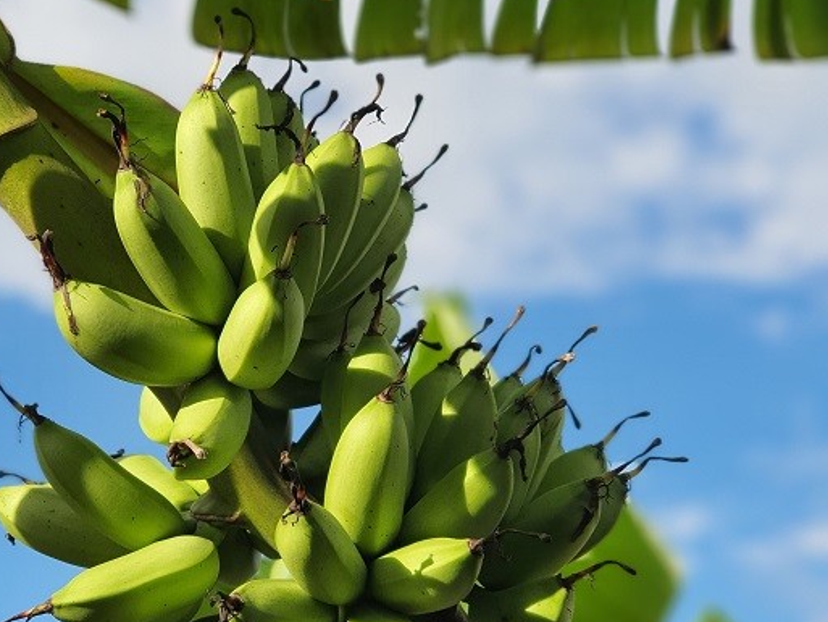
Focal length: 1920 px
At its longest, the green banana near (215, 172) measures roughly 6 in.
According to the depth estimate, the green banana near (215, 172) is 41 in from the camera.
